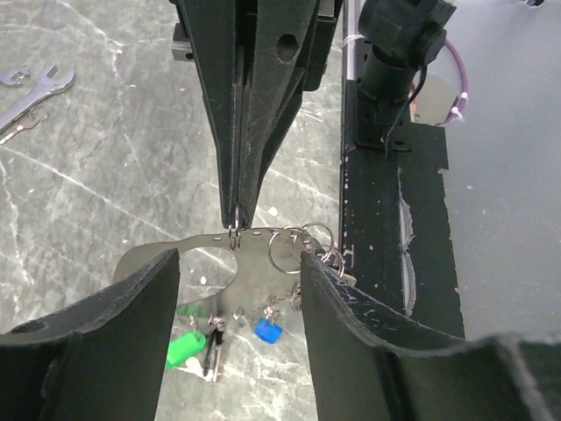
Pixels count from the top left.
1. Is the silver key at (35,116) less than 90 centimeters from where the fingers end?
Yes
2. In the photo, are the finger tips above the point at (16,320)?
Yes
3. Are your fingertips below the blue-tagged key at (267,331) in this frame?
No
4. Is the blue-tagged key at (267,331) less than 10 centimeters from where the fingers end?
No
